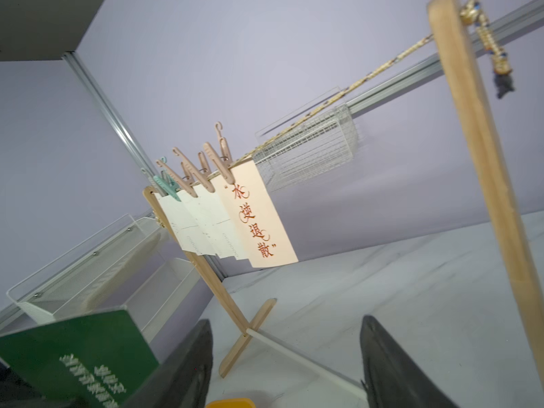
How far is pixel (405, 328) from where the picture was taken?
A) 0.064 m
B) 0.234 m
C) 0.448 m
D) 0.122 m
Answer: C) 0.448 m
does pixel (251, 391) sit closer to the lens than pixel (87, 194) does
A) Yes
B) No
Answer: A) Yes
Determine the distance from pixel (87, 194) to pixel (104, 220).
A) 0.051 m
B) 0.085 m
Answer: B) 0.085 m
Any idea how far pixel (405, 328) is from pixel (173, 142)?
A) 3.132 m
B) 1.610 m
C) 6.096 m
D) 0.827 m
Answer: D) 0.827 m
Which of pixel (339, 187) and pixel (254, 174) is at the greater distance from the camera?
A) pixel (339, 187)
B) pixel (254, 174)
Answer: A) pixel (339, 187)
